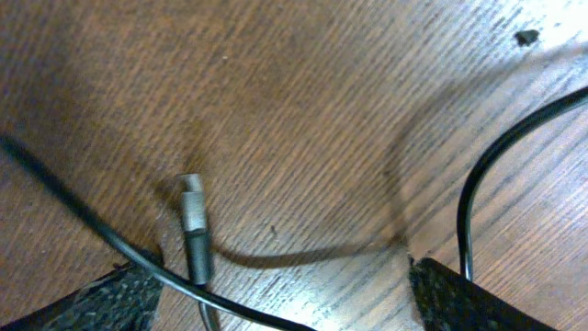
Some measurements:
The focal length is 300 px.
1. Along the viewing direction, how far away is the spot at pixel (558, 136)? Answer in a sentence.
I'd say 9.3 cm.
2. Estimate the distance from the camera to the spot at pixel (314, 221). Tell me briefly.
Looks like 9.6 cm.
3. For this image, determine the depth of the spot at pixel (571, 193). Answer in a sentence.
It's about 10.1 cm away.
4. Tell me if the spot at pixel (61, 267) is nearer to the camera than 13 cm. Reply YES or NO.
YES
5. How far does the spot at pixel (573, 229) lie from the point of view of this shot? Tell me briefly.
Estimated at 10.6 cm.
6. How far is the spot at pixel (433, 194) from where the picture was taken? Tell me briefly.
9.6 cm or so.
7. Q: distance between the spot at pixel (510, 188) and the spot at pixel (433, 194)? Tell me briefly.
Approximately 2.7 cm.
